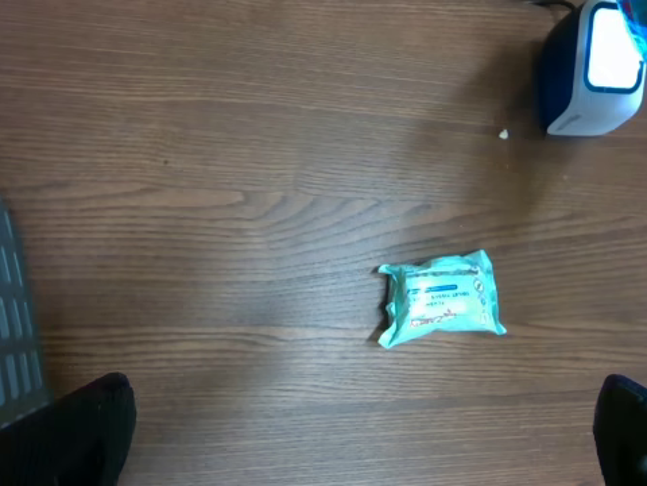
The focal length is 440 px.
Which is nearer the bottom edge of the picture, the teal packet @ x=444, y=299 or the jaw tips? The jaw tips.
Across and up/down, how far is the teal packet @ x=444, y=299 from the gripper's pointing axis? 3.0 inches right; 5.7 inches down.
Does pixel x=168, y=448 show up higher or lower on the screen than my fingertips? Lower.
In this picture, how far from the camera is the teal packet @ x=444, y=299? ~15.5 inches.
